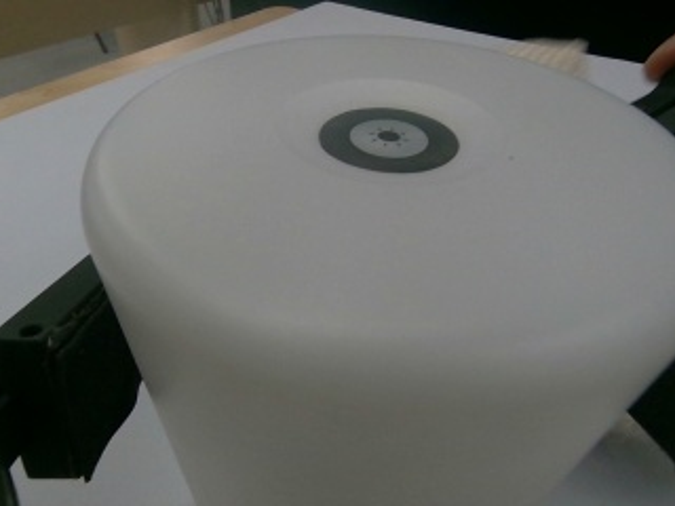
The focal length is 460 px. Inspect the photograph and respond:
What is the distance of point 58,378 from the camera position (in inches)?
2.44

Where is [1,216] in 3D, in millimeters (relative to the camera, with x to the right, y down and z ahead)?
(-180, -20, 232)

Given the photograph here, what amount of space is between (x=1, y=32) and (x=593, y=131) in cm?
173.0

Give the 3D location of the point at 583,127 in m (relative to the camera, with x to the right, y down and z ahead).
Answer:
(0.034, -0.018, 0.066)

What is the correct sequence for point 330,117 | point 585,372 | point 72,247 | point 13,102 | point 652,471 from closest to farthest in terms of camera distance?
point 585,372 < point 330,117 < point 652,471 < point 72,247 < point 13,102

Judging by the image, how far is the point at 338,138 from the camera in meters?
0.062

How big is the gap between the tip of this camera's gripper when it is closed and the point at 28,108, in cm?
36.9

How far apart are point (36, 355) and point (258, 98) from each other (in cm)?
4.9

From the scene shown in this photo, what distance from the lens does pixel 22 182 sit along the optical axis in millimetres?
255

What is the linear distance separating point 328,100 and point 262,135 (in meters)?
0.014

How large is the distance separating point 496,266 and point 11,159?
1.053 feet

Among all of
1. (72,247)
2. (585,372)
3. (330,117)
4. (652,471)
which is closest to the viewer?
(585,372)

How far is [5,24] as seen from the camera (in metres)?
1.290

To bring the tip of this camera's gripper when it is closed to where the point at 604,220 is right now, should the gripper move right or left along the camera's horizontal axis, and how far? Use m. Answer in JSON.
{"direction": "right", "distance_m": 0.026}

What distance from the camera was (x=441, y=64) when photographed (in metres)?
0.080

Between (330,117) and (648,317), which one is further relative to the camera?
(330,117)

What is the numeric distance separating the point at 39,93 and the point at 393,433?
445mm

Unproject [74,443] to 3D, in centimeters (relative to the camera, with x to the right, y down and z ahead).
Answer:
(-4.0, 2.9, 6.7)

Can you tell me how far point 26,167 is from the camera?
0.266 metres

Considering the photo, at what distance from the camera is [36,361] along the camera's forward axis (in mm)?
61

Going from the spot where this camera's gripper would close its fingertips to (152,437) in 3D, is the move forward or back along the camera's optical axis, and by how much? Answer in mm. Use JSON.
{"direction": "forward", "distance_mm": 41}

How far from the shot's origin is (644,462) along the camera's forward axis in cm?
15.8

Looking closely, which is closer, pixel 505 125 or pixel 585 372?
pixel 585 372

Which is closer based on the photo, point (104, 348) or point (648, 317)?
point (648, 317)

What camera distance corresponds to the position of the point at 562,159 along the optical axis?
0.061m

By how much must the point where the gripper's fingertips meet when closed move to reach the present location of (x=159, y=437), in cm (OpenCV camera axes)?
(-6.5, 5.7, 4.1)

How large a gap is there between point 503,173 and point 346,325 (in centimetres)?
3.0
